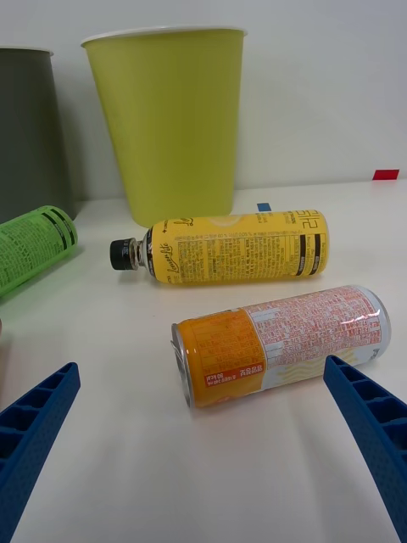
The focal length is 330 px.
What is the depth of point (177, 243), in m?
0.303
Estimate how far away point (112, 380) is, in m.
0.237
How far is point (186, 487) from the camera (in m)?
0.171
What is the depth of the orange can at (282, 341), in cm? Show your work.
Physical size ≈ 5.2 cm
Edges: (272, 301), (293, 383)
Size in pixels = √((293 − 272)² + (383 − 301)²) = 85 px
Depth = focal length × physical size / size in pixels = 330 × 5.2 / 85 = 20.2 cm
